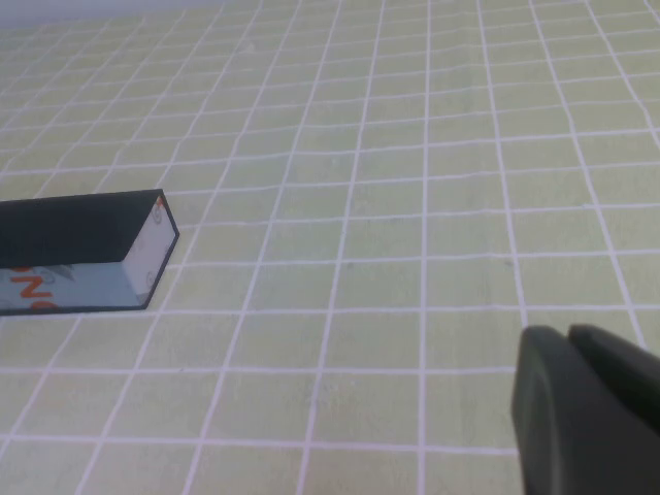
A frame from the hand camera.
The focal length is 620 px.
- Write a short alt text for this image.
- A dark-topped box at the left edge of a pale tiled surface, with a blurry dark shape in the lower right corner.
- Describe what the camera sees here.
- A pale greenish-yellow surface marked with a grid of light lines fills most of the view. A box with a dark top and lighter sides sits at the left edge, partly cut off. A blurry dark shape, probably part of the gripper, shows in the lower right corner.
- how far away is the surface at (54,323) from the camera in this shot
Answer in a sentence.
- That's 14.5 inches.
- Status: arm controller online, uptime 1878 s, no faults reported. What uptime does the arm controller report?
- The arm controller reports an uptime of 1878 s.
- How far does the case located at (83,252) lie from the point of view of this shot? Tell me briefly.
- About 13.7 inches from the camera.
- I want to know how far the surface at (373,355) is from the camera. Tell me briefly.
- Roughly 12.2 inches from the viewpoint.
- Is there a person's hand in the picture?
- No, there is no hand in view.
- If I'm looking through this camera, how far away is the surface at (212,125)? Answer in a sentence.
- It's 20.8 inches away.
